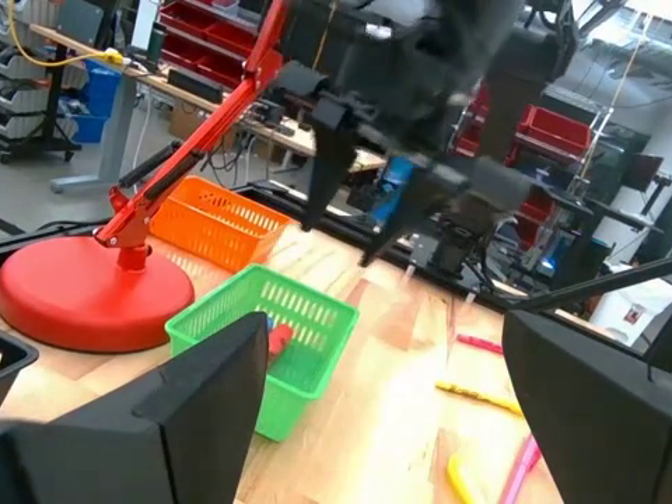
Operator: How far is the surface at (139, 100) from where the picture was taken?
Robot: approximately 111.2 inches
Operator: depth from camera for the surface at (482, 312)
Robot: approximately 28.3 inches
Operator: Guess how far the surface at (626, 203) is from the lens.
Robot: approximately 155.0 inches
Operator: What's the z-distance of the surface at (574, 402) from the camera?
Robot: approximately 3.1 inches
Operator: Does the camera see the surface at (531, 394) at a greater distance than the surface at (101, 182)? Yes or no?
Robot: no
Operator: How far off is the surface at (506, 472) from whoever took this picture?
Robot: approximately 15.1 inches
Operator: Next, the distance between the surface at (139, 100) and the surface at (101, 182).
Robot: approximately 22.4 inches
